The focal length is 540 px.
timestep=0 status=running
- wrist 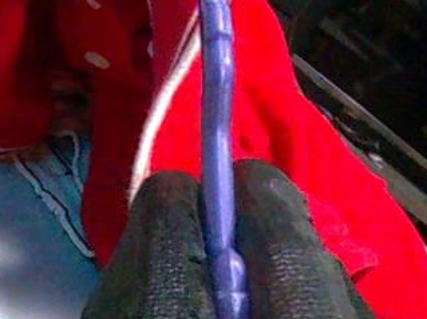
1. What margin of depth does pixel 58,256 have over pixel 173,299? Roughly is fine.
Around 7 inches
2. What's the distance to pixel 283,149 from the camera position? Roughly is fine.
Around 11 inches
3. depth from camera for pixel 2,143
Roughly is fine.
Around 10 inches
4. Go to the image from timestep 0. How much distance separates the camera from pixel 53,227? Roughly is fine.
Around 10 inches
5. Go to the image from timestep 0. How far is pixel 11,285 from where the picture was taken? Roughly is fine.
Around 8 inches
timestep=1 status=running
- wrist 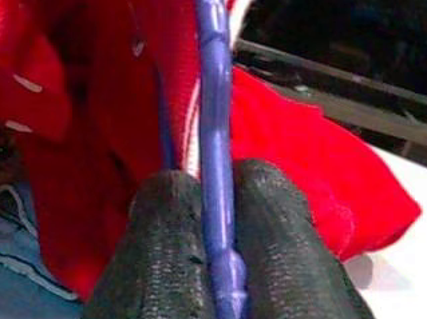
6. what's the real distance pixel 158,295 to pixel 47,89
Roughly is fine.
Around 5 inches
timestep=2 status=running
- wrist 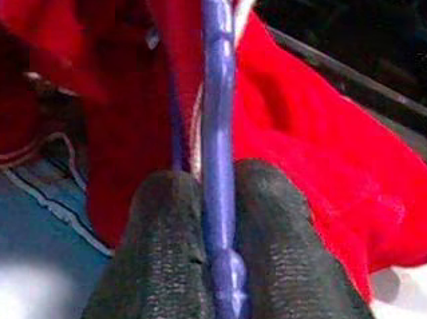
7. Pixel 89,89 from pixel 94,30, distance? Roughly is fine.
Around 1 inch
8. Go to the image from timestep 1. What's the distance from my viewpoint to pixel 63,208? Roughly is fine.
Around 9 inches
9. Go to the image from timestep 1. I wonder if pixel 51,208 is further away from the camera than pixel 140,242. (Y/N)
Y
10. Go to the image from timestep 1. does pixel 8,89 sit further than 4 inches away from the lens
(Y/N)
Y
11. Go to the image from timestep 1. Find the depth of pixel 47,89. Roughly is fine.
Around 7 inches
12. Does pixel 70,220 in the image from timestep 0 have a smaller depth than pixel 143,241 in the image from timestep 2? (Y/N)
N
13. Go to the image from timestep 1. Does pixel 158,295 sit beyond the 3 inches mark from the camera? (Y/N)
N
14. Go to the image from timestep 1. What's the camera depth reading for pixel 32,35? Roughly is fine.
Around 6 inches
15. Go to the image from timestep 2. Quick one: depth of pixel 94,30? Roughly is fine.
Around 7 inches
